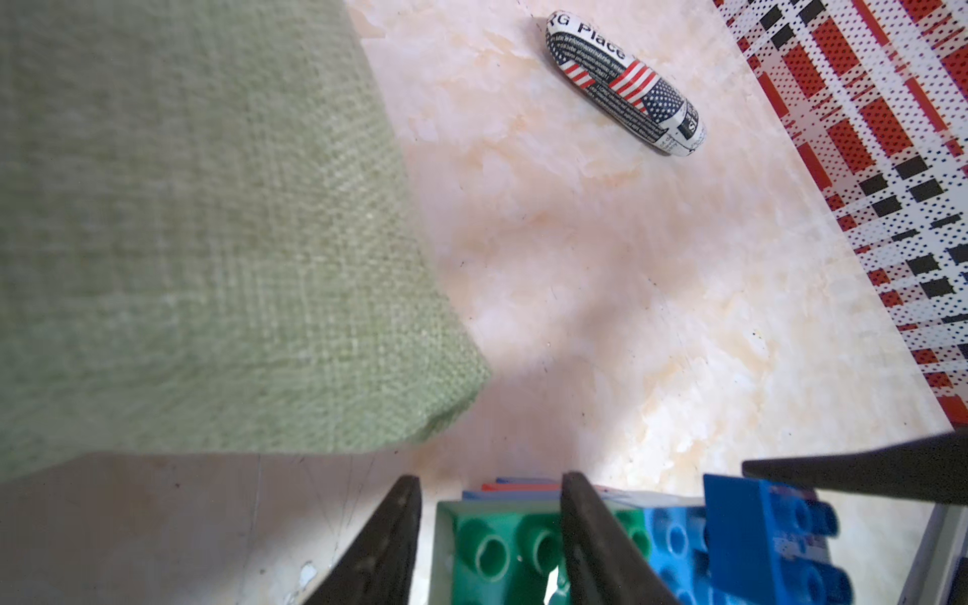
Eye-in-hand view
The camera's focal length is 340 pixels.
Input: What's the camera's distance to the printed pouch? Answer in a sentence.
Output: I'd say 0.258 m.
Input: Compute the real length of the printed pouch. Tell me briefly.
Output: Looks like 0.152 m.
